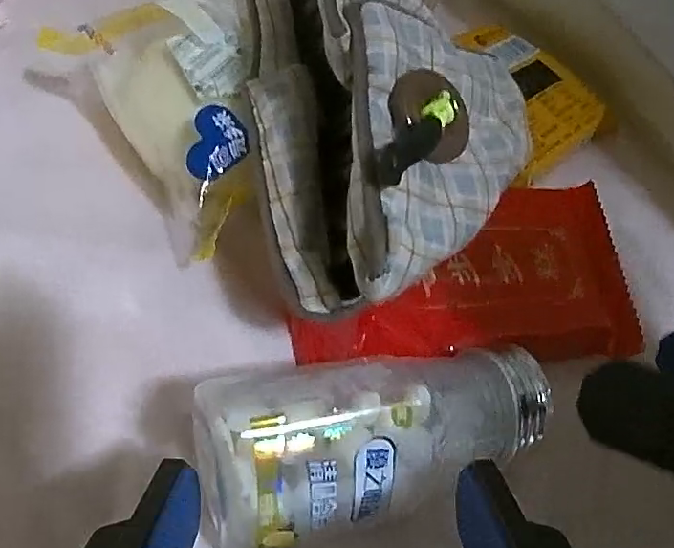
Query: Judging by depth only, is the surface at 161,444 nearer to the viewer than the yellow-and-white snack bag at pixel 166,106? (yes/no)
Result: yes
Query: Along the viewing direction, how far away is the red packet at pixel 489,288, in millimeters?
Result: approx. 168 millimeters
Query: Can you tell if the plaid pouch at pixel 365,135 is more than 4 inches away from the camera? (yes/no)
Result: yes
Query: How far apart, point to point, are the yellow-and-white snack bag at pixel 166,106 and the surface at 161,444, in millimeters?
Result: approx. 98 millimeters
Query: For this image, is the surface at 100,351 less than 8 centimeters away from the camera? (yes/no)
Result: no
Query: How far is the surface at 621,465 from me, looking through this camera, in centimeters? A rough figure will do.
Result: approx. 15 centimeters
